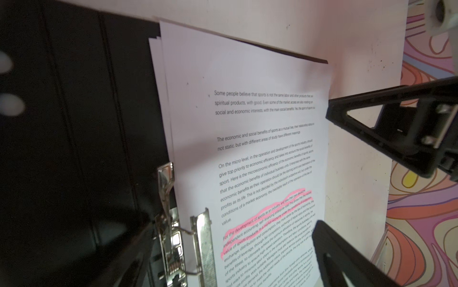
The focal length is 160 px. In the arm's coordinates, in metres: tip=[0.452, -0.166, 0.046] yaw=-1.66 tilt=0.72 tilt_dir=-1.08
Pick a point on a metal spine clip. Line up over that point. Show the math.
Metal spine clip: at (173, 236)
Spot straight below the gripper: (202, 210)
Gap right in the picture ≈ -0.022 m
Gap up in the picture ≈ -0.010 m
Picture right, in the arm's axes = (cos(yaw), sin(yaw)) = (cos(-1.66), sin(-1.66)) = (-0.089, -0.996)
Picture up, in the arm's axes = (-sin(yaw), cos(yaw)) = (0.996, -0.089)
Move = gap right × picture right + gap up × picture up = -0.022 × (-0.089, -0.996) + (-0.010) × (0.996, -0.089) = (-0.008, 0.023) m
Target = tip + move = (0.452, -0.166) + (-0.008, 0.023) = (0.444, -0.143) m
Length of the move = √((-0.008)² + 0.023²) = 0.024 m
Already lined up (within 0.02 m)? 0.024 ≥ 0.02, so no
